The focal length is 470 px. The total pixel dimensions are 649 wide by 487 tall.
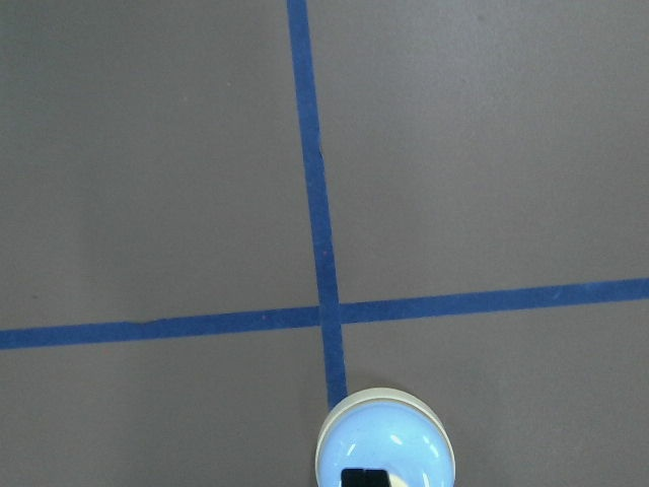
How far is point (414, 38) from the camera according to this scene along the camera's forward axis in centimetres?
23.5

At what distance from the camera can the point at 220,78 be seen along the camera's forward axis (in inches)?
9.50

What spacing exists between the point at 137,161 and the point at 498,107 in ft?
0.607

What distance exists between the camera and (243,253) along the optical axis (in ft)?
0.778

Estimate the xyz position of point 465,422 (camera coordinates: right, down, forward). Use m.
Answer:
(0.068, 0.087, 0.226)

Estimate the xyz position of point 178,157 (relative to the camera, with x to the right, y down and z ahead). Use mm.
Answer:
(-75, -43, 242)

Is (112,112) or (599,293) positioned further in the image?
(112,112)

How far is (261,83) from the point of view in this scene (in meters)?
0.240

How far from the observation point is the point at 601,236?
0.738 ft

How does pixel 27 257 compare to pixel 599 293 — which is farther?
pixel 27 257

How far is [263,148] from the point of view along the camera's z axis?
0.783 feet

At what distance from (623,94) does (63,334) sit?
0.305 meters

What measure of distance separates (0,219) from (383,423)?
22.2 cm

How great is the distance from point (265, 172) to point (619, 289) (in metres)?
0.181

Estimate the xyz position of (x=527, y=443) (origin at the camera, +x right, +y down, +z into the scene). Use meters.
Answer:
(0.097, 0.097, 0.224)

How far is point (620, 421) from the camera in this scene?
221 mm

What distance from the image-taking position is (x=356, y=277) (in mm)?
233

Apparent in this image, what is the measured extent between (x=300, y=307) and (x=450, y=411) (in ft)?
0.290

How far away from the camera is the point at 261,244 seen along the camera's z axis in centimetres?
23.7

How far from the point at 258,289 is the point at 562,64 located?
187 mm
